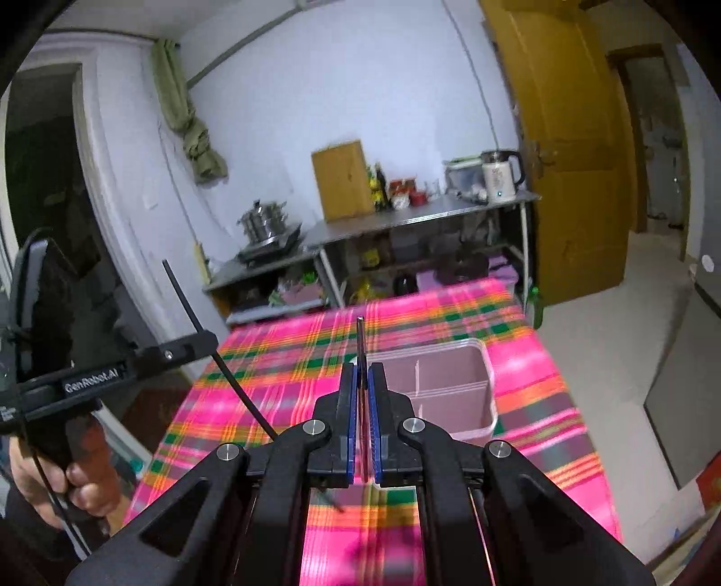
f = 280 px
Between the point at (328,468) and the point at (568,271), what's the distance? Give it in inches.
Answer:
~70.6 in
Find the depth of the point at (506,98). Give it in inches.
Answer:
~46.0 in
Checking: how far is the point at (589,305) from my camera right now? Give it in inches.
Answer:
~51.6 in
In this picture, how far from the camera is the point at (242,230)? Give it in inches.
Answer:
~69.0 in
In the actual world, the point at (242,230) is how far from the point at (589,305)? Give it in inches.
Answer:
~93.2 in
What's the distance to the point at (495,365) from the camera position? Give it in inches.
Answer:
~16.0 in
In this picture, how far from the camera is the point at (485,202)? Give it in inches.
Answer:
~44.5 in
